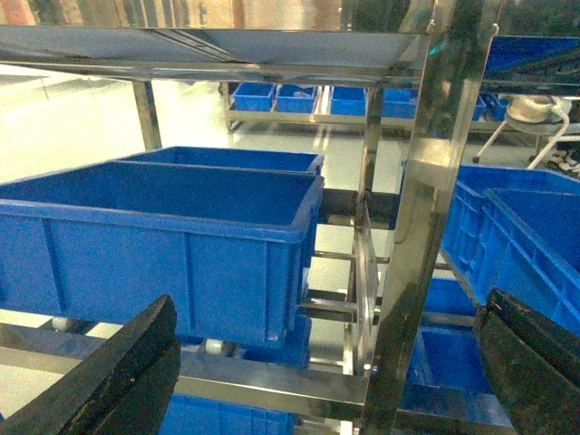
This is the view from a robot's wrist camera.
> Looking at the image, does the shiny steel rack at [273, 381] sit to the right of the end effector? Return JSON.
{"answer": false}
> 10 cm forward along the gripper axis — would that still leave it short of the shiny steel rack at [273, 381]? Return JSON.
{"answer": true}
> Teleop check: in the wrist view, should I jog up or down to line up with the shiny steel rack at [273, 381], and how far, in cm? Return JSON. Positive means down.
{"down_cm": 31.7}
